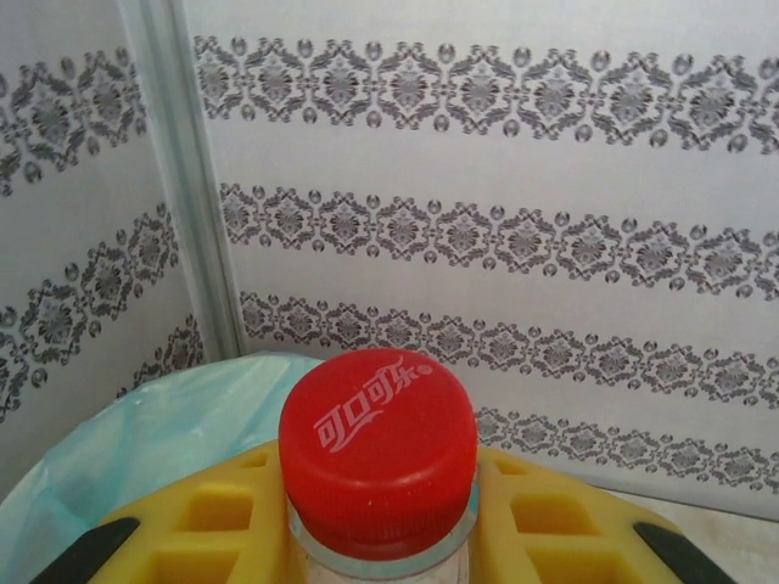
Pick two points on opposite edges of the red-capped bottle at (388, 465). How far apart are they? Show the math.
True size ≈ 2.7 cm
Opposite edges: (281, 465), (475, 465)
Apparent size = 475 - 281 = 194 px
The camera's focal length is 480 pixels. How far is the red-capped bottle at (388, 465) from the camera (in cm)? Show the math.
Depth = focal length × true size / apparent size = 480 × 2.7 / 194 = 6.7 cm
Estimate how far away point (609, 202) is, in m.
0.429
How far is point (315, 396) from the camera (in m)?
0.074
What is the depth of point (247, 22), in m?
0.401
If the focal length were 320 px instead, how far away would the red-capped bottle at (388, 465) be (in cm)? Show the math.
Depth = focal length × true size / apparent size = 320 × 2.7 / 194 = 4.5 cm
